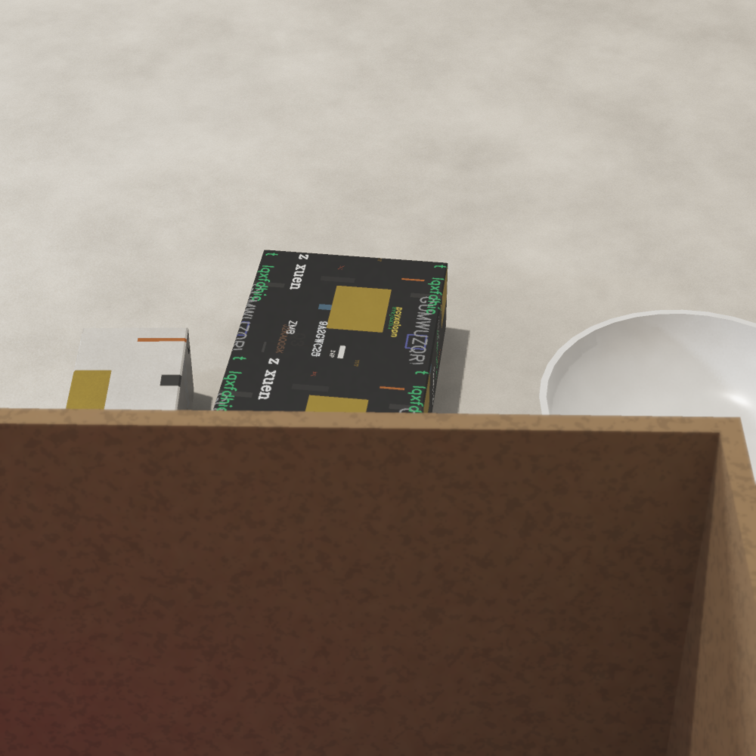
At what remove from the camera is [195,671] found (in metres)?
0.469

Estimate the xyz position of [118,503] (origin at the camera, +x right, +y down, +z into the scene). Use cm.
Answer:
(-6.6, 3.2, 42.9)

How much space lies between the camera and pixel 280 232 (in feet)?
2.854

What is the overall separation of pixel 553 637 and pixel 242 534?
3.58 inches

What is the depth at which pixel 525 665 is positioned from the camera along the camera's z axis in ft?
1.523

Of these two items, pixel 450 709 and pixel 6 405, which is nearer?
pixel 450 709

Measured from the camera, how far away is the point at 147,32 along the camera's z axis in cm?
104.3

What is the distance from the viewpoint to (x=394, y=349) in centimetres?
73.1

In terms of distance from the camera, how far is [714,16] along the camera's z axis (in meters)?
1.058

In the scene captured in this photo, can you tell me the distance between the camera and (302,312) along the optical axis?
0.752 m

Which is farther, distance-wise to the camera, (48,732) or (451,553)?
(48,732)

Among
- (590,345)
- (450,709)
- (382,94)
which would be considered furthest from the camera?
(382,94)

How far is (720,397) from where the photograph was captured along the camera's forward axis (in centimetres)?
75.4

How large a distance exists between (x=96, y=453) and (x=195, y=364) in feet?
1.206

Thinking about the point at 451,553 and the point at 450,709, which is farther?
the point at 450,709

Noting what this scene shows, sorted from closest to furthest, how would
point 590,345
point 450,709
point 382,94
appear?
point 450,709
point 590,345
point 382,94

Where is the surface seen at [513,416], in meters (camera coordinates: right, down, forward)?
(0.034, 0.009, 0.414)

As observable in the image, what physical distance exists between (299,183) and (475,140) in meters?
0.107

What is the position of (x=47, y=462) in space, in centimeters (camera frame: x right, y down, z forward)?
(-8.3, 2.1, 42.0)

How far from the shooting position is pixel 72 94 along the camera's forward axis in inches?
38.67

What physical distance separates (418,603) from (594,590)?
0.047 m

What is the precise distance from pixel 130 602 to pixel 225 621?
0.086 feet

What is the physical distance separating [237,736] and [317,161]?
0.492 m
